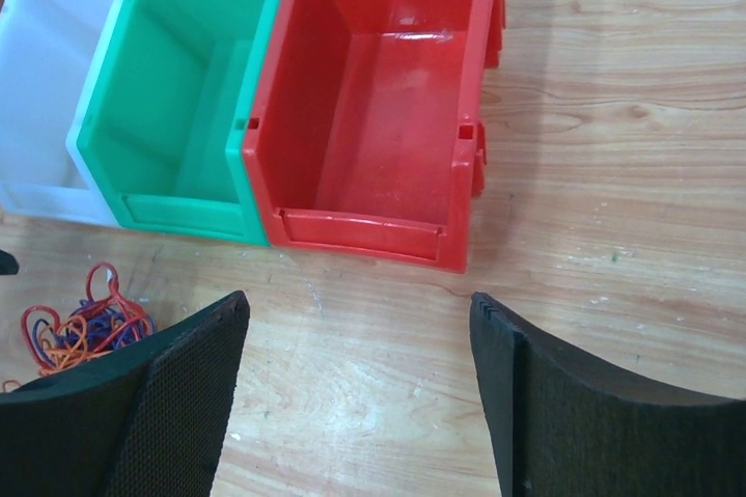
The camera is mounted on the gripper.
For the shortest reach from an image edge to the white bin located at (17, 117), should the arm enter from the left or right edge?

Left.

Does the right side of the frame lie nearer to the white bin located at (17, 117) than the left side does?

No.

